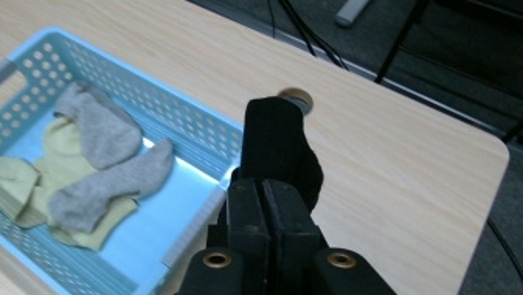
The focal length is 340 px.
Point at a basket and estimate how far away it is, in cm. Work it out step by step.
Location: (118, 275)
Opposite edges: (5, 247), (147, 77)
Apparent size = √((147 − 5)² + (247 − 77)²) = 222 px
True size ≈ 21.0 cm
Distance from the camera = focal length × true size ÷ apparent size = 340 × 21.0 ÷ 222 = 32.2 cm
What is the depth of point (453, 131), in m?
0.408
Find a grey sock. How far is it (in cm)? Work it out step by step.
Location: (134, 177)
Opposite edges: (55, 220), (172, 159)
Apparent size = √((172 − 55)² + (220 − 159)²) = 132 px
True size ≈ 14.1 cm
Distance from the camera = focal length × true size ÷ apparent size = 340 × 14.1 ÷ 132 = 36.3 cm
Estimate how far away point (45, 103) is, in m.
0.433
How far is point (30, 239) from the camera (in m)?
0.342
